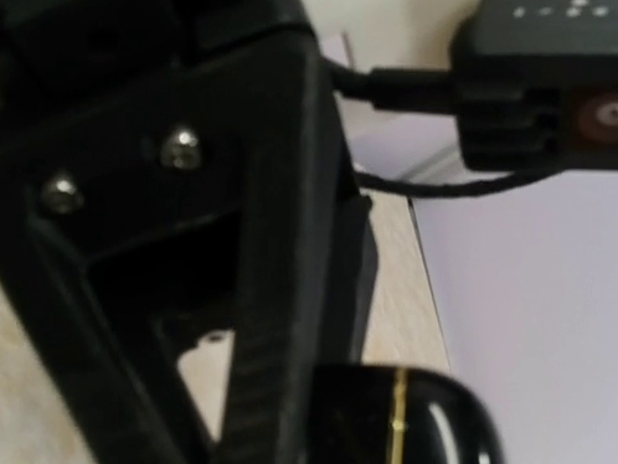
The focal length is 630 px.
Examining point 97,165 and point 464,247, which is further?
point 464,247

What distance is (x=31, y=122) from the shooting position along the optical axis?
100mm

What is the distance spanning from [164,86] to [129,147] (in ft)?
0.036

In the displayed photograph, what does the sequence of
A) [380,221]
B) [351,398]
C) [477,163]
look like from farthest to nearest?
[380,221] > [477,163] > [351,398]

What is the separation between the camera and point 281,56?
9.4 centimetres

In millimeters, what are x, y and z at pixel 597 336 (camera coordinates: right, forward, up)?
(344, 712, -124)

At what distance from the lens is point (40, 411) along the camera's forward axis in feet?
1.163

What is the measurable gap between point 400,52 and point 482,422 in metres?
0.081

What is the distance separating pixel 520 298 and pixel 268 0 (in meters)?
0.768

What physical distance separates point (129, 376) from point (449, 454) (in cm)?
4.7

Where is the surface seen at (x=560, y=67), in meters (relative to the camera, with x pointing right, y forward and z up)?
(0.045, 0.106, 0.029)

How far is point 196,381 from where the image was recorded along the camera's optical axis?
0.463 metres

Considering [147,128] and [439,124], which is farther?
[439,124]

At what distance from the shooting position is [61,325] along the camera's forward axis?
0.090 m

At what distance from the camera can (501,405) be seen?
764mm

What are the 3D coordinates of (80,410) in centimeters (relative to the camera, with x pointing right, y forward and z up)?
(-3.4, 8.8, -2.6)

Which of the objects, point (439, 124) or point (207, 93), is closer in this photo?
point (207, 93)

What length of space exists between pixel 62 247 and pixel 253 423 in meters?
0.044

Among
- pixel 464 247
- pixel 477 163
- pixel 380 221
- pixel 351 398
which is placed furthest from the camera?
pixel 464 247

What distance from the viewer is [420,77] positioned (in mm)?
127

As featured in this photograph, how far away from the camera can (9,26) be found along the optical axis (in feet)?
0.301

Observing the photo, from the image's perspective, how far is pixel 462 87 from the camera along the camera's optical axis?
0.375 feet

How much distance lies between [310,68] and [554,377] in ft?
2.398
